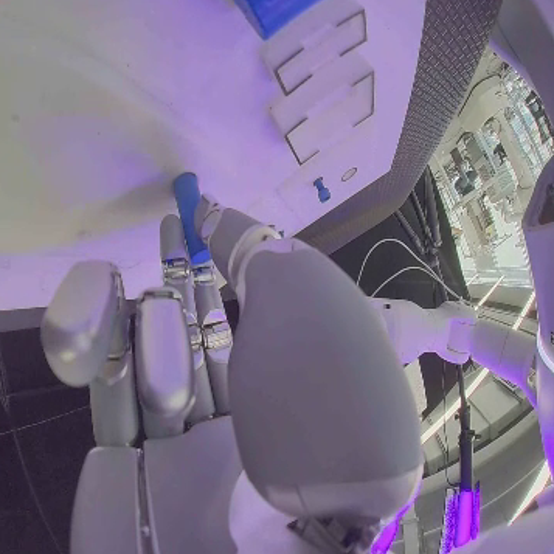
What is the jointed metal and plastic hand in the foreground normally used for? It is used for gripping and handling objects.
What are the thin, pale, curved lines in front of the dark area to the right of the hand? They look like thin cables or wires.
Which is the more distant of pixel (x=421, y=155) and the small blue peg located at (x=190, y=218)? pixel (x=421, y=155)
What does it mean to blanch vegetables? Boil briefly, then cool quickly
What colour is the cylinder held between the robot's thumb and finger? It is blue.
